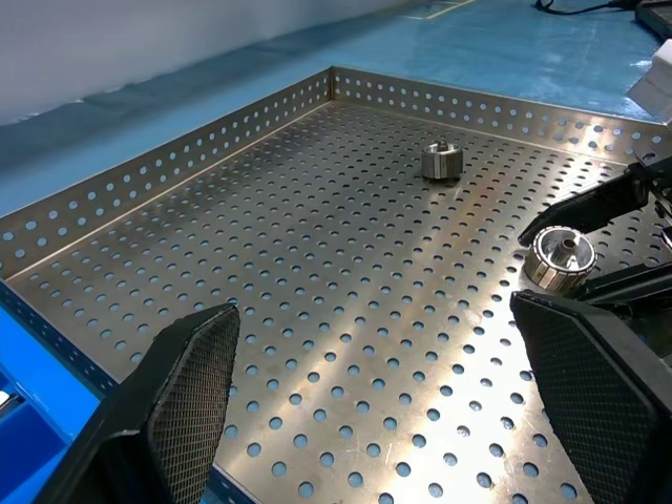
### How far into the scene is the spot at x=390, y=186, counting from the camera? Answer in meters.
0.352 m

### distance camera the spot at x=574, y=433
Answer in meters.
0.078 m

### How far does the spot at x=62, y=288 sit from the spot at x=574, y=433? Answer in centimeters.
30.1 cm

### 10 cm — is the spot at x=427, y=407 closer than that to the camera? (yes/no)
no

